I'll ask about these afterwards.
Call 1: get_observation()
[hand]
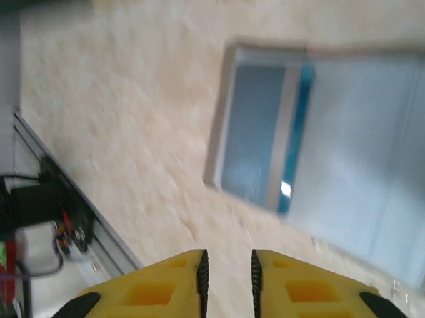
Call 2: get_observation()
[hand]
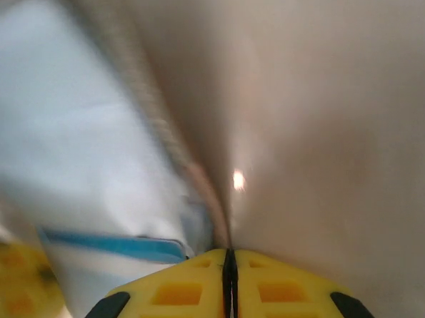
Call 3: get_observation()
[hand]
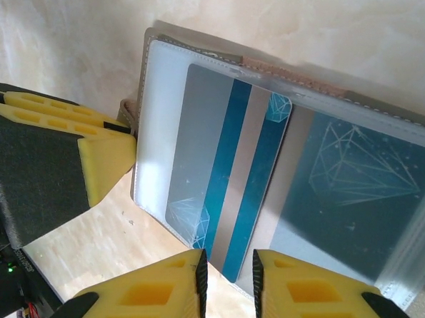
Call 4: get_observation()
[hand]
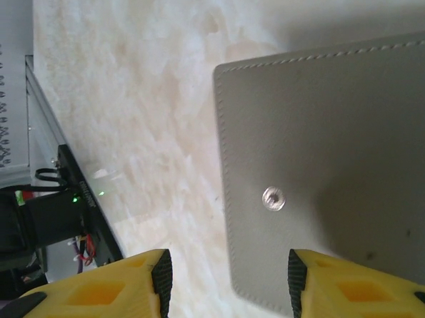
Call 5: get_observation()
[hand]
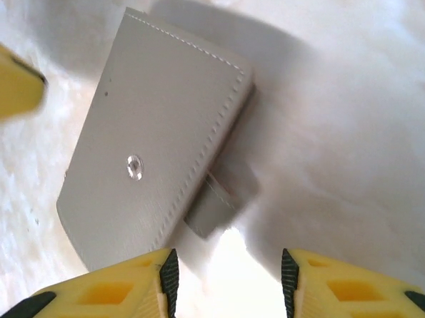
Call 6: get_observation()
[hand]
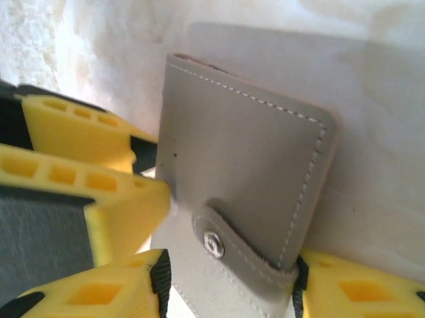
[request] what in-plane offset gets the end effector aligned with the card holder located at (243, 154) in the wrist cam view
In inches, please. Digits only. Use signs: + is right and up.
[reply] 0.2, 1.4
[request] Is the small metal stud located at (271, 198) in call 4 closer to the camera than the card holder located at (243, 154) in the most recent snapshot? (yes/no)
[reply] no
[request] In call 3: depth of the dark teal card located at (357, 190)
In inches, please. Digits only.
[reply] 3.6
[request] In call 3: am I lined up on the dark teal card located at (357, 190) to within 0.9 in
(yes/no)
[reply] no
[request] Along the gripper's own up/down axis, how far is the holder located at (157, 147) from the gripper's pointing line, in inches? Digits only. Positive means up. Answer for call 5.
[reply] 1.2
